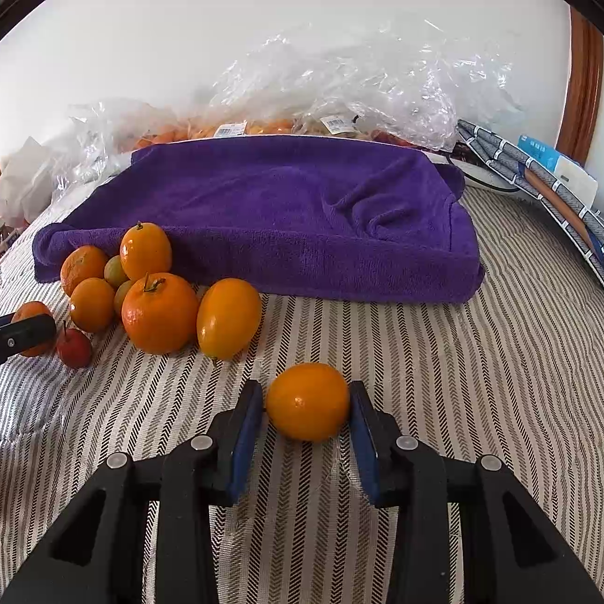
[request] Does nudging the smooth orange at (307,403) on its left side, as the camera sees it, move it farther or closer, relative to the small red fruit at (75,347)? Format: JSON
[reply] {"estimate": "farther"}
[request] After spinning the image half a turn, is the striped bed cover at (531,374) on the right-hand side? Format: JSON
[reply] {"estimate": "no"}
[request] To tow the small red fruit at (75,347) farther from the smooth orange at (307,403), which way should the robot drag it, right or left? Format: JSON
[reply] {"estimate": "left"}
